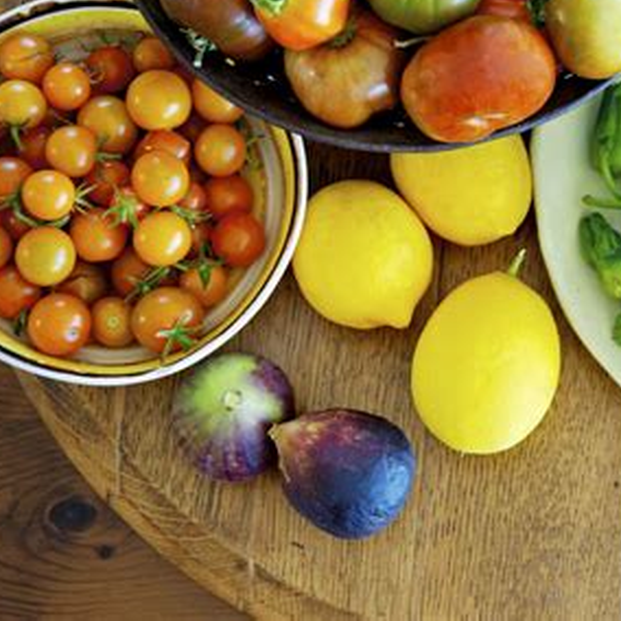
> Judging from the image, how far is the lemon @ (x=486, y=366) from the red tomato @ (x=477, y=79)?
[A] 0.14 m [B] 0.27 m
A
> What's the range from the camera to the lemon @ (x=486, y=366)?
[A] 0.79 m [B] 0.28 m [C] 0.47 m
A
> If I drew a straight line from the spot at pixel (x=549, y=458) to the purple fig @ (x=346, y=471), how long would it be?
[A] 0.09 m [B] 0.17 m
A
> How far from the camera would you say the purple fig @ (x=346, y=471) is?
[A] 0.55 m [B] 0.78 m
B
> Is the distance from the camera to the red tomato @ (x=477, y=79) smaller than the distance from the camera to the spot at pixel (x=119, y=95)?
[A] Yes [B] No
A
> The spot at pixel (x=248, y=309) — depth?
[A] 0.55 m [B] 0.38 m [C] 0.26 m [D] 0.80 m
D
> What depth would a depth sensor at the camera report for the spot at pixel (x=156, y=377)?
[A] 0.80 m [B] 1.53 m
A
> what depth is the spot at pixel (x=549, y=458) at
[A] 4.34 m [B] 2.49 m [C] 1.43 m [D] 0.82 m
D
